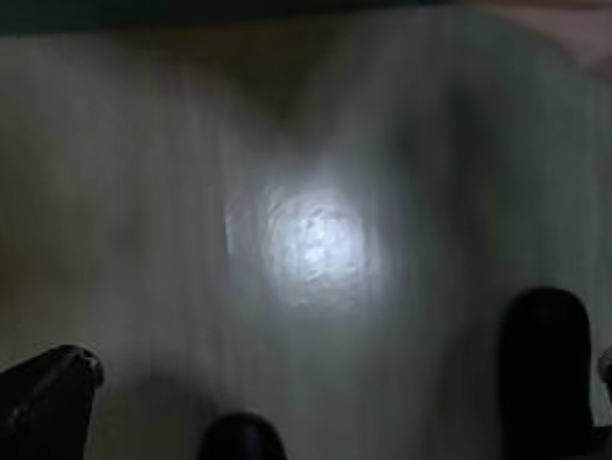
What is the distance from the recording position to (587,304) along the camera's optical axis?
26.52 inches

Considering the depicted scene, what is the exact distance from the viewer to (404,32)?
66.2cm

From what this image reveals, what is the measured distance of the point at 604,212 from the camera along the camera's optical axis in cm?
68.0

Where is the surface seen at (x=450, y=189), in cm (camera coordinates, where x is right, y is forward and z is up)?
(11.2, 66.6, 3.1)

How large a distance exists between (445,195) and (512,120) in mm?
79

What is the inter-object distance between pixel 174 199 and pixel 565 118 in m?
0.311

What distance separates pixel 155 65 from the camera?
640 mm

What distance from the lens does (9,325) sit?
2.055ft

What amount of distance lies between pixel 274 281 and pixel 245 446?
0.432 ft

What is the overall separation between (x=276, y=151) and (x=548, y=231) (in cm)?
22.3

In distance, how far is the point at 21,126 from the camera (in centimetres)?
63.1

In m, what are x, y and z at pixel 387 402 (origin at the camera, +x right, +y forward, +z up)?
(0.063, 0.657, -0.134)

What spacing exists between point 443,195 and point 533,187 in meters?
0.073

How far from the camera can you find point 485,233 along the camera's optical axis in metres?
0.668

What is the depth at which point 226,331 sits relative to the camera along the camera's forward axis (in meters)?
0.643

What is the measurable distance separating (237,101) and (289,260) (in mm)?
126

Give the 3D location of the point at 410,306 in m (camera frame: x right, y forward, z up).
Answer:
(0.081, 0.660, -0.059)

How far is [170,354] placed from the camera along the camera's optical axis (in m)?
0.637
